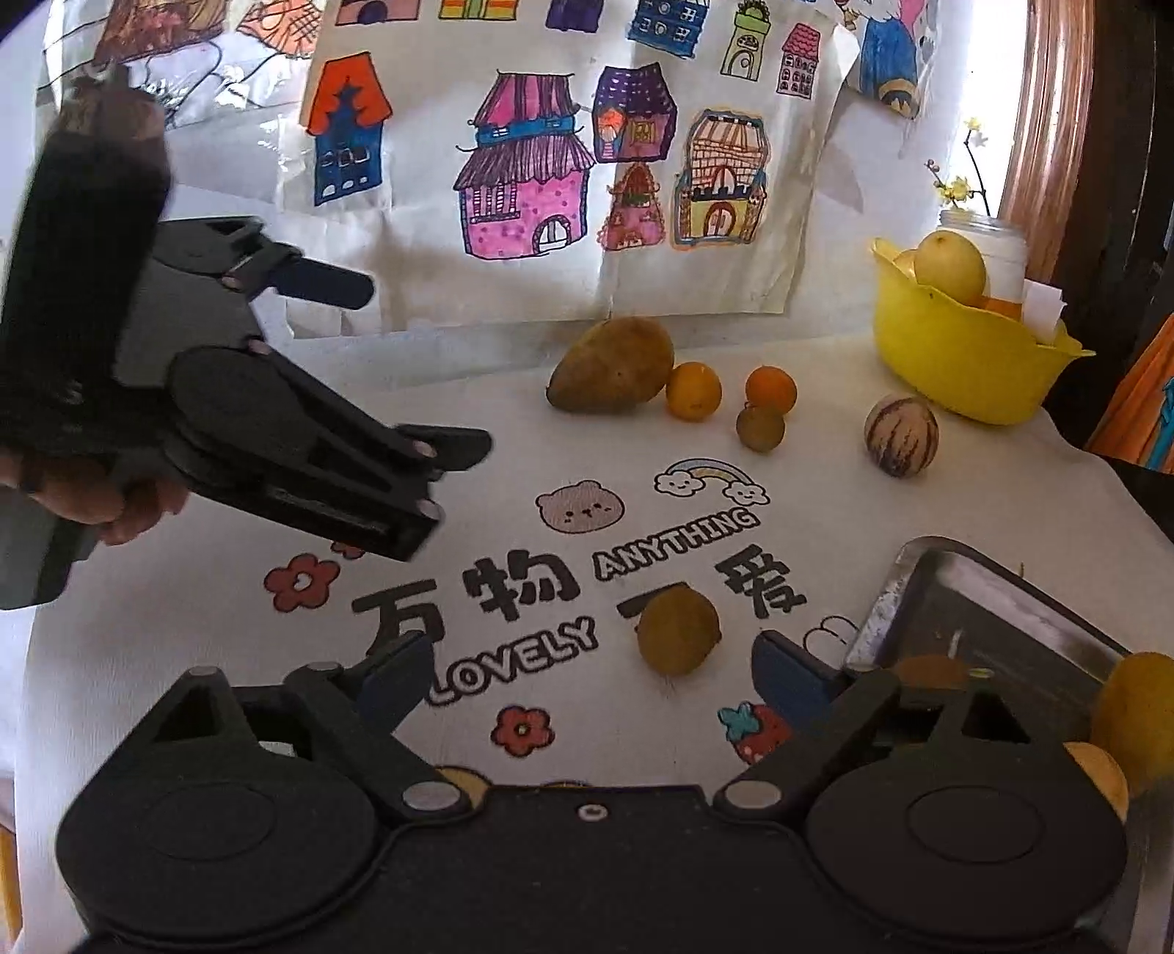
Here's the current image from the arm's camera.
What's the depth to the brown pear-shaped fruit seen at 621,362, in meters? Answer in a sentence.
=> Seen from the camera, the brown pear-shaped fruit seen at 621,362 lies at a depth of 0.280 m.
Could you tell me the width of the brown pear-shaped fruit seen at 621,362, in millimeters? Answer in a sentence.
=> Width-wise, the brown pear-shaped fruit seen at 621,362 comes in at 63 mm.
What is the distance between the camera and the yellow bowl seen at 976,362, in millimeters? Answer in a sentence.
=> The yellow bowl seen at 976,362 has a depth from the camera of 314 mm.
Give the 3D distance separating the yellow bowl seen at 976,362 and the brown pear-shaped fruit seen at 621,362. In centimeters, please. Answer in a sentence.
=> The direct distance between the yellow bowl seen at 976,362 and the brown pear-shaped fruit seen at 621,362 works out to 26.3 cm.
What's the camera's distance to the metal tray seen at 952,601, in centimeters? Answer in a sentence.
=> The depth of the metal tray seen at 952,601 is 21.2 cm.
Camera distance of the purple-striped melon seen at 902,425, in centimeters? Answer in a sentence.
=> The purple-striped melon seen at 902,425 lies at roughly 27.4 cm from the camera.
